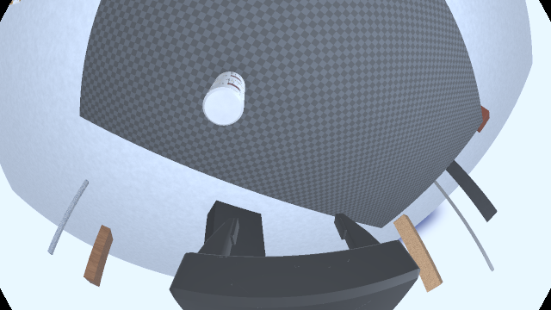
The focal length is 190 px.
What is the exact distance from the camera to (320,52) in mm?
355

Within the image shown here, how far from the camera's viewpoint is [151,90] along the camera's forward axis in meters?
0.349

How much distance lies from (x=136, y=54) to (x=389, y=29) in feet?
1.880

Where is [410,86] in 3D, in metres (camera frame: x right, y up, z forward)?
(0.379, 0.192, 0.418)

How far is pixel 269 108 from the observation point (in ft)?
1.383

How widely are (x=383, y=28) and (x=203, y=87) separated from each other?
0.431m

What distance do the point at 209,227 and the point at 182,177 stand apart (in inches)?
20.91

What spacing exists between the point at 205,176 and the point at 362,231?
5.288 feet

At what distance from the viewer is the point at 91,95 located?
12.17 inches

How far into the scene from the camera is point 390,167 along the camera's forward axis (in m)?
0.604

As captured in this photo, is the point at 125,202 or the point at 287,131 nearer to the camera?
the point at 287,131

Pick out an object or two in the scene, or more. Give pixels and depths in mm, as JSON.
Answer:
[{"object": "can", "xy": [225, 99], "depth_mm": 272}]

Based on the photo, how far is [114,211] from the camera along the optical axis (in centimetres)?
174.4

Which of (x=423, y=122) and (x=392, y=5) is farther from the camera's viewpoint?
(x=423, y=122)

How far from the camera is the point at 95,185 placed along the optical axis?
57.54 inches

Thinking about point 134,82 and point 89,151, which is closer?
point 134,82

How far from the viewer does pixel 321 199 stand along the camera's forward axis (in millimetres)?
648

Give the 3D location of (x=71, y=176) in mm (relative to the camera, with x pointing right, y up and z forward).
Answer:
(-2480, -266, 1331)
